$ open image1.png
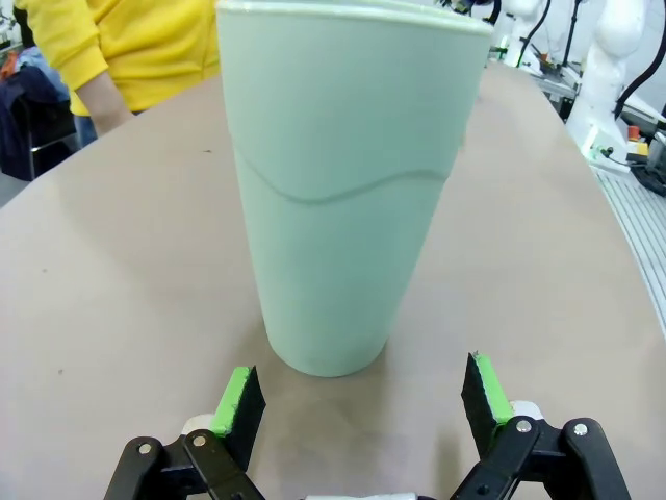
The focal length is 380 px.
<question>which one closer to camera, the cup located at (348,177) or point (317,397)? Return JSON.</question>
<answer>{"estimate": "cup located at (348,177)"}</answer>
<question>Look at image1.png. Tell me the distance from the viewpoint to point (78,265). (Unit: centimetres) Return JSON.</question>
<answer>{"estimate_cm": 22.5}</answer>
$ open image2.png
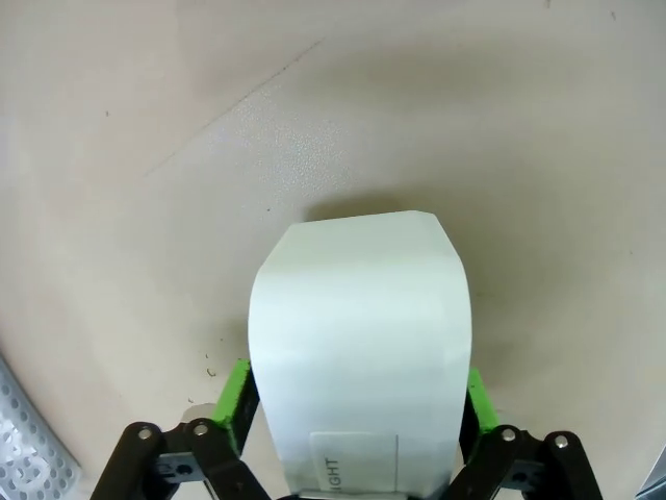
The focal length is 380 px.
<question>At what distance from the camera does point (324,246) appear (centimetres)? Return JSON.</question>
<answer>{"estimate_cm": 9.3}</answer>
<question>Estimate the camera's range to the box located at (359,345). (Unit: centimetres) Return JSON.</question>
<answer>{"estimate_cm": 7.8}</answer>
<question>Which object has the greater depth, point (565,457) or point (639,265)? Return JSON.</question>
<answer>{"estimate": "point (639,265)"}</answer>
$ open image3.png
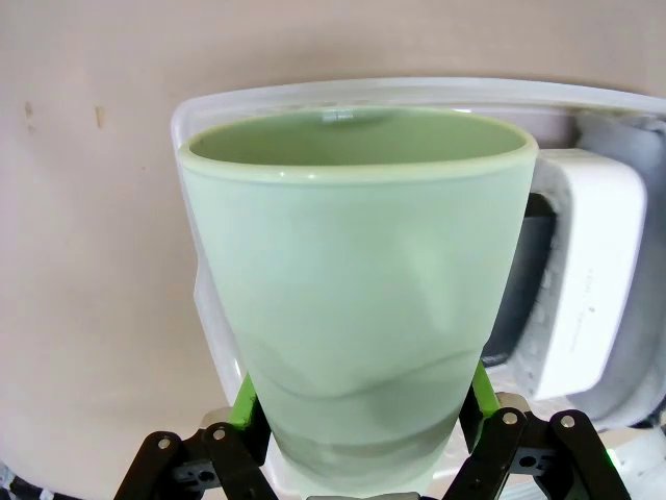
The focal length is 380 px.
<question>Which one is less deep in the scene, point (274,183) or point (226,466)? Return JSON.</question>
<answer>{"estimate": "point (274,183)"}</answer>
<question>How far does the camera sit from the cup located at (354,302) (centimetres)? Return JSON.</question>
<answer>{"estimate_cm": 6.8}</answer>
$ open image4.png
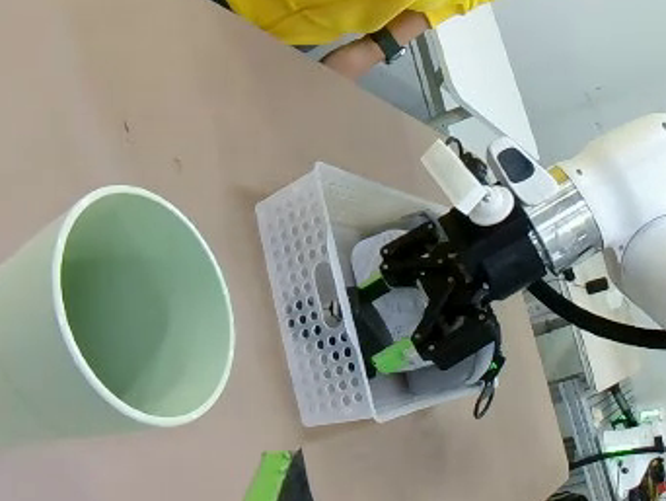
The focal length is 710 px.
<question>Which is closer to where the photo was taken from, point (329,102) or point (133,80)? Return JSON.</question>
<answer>{"estimate": "point (133,80)"}</answer>
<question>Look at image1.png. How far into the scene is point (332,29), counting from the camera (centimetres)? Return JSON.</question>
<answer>{"estimate_cm": 6.9}</answer>
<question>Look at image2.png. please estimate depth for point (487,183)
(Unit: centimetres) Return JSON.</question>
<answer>{"estimate_cm": 12.8}</answer>
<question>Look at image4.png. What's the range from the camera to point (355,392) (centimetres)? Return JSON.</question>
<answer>{"estimate_cm": 53.7}</answer>
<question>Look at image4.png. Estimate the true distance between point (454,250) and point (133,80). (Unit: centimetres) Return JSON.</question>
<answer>{"estimate_cm": 29.1}</answer>
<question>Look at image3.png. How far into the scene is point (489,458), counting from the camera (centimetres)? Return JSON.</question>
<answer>{"estimate_cm": 8.0}</answer>
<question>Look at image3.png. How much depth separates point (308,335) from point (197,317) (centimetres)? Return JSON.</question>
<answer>{"estimate_cm": 16.0}</answer>
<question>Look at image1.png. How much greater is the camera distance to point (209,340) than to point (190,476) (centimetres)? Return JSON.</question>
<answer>{"estimate_cm": 11.1}</answer>
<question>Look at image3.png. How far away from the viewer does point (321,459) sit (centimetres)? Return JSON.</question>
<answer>{"estimate_cm": 10.3}</answer>
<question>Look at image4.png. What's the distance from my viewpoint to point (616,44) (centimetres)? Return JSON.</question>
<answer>{"estimate_cm": 308.8}</answer>
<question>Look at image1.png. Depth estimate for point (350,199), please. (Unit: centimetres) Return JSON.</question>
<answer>{"estimate_cm": 10.2}</answer>
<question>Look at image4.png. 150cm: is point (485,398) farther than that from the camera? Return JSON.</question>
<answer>{"estimate": false}</answer>
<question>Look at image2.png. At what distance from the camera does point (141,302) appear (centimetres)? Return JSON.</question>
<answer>{"estimate_cm": 15.5}</answer>
